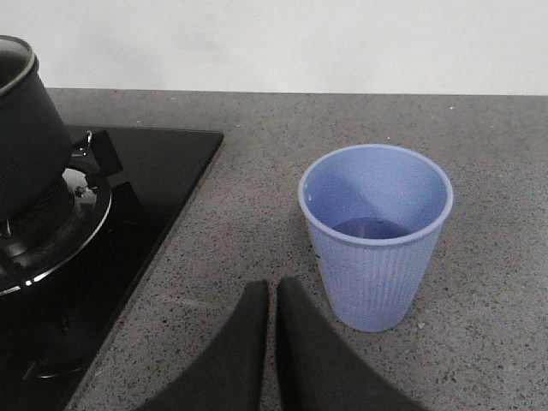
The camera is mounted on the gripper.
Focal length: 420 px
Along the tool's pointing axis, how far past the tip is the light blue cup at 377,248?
8.1 centimeters
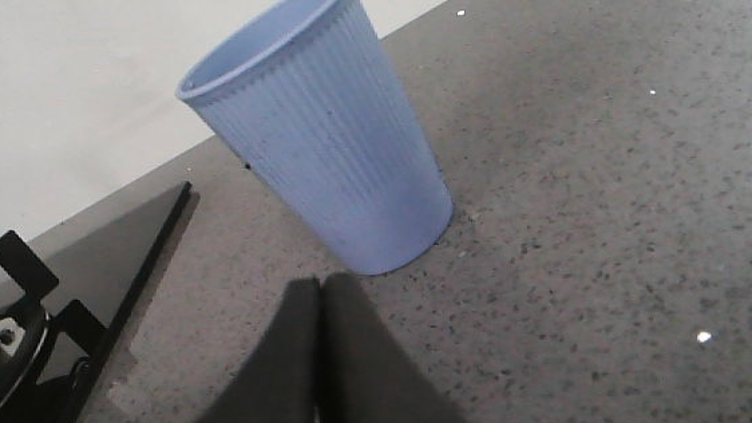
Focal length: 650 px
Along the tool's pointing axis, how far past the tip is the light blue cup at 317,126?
11.9 centimeters
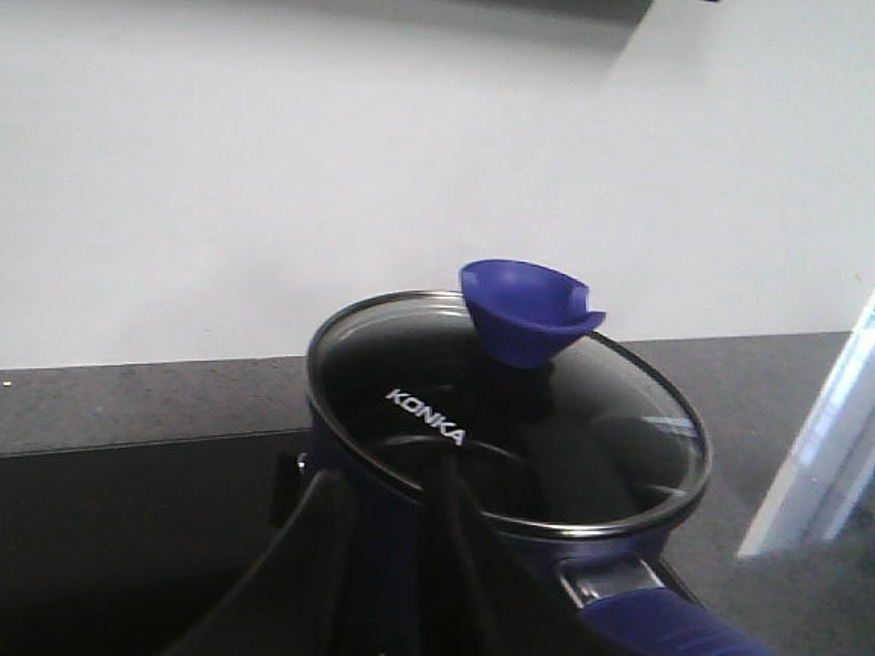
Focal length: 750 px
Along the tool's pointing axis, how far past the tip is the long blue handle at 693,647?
6.8 centimeters
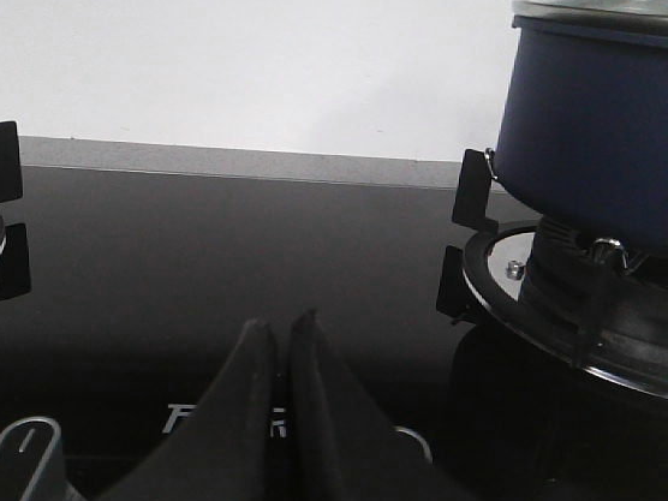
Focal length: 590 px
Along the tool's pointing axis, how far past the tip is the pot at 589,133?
14.0 centimeters
